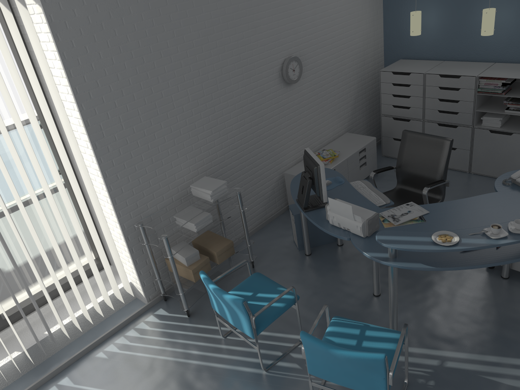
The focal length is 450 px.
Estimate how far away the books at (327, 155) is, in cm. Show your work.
Edge pixels: (317, 157), (339, 151)
Physical span ≈ 24.7 cm
Apparent span = √((339 - 317)² + (157 - 151)²) = 23 px
Depth = focal length · physical span / apparent span = 450 · 24.7 / 23 = 483.3 cm
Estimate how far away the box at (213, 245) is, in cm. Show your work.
Edge pixels: (199, 235), (230, 256)
Physical span ≈ 33.9 cm
Apparent span = √((230 - 199)² + (256 - 235)²) = 37 px
Depth = focal length · physical span / apparent span = 450 · 33.9 / 37 = 412.3 cm
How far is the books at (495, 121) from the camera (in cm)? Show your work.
Edge pixels: (481, 118), (509, 117)
Physical span ≈ 30.8 cm
Apparent span = √((509 - 481)² + (118 - 117)²) = 28 px
Depth = focal length · physical span / apparent span = 450 · 30.8 / 28 = 495.0 cm
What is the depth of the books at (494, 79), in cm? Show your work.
Edge pixels: (478, 78), (514, 80)
Physical span ≈ 37.3 cm
Apparent span = √((514 - 478)² + (80 - 78)²) = 36 px
Depth = focal length · physical span / apparent span = 450 · 37.3 / 36 = 466.2 cm
